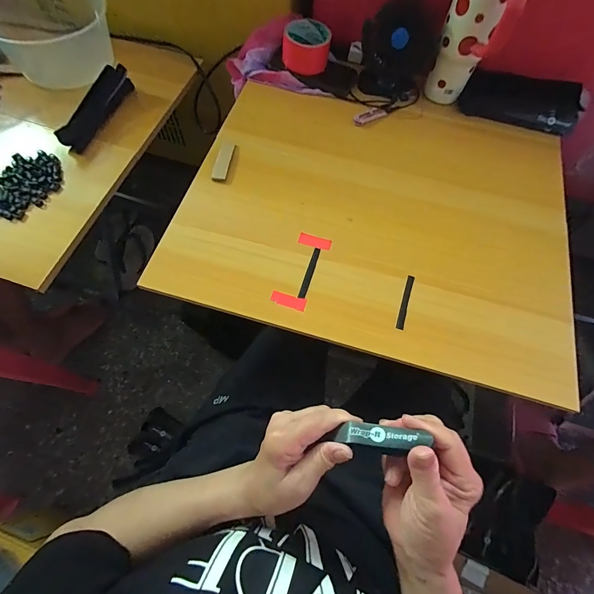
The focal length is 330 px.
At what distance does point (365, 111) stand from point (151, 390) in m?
0.887

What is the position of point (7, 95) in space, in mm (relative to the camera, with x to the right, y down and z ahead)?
(-610, -424, 691)

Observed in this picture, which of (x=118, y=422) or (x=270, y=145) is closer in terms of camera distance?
(x=270, y=145)

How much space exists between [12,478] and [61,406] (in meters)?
0.185

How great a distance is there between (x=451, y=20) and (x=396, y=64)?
3.99 inches

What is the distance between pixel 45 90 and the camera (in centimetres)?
73.1

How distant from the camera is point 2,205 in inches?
21.78

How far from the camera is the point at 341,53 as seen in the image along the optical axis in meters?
0.685

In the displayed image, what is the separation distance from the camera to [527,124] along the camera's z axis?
61.0 cm

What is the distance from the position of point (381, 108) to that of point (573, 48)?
13.04 inches

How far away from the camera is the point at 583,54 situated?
568mm

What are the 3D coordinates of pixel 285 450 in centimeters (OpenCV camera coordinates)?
(-1.0, 13.1, 28.0)

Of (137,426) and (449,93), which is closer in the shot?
(449,93)

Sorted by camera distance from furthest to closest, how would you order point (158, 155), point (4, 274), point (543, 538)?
point (158, 155), point (543, 538), point (4, 274)

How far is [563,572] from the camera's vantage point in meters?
0.832

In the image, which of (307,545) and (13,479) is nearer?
(307,545)

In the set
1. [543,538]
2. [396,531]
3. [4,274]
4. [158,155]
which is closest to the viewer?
[396,531]

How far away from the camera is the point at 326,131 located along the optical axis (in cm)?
60.4

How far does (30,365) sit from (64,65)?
672mm

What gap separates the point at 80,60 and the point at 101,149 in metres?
0.264

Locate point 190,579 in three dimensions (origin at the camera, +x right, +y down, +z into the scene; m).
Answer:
(-0.081, 0.214, 0.249)

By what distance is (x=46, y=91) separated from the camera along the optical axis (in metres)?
0.733

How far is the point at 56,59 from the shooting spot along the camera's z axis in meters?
0.696
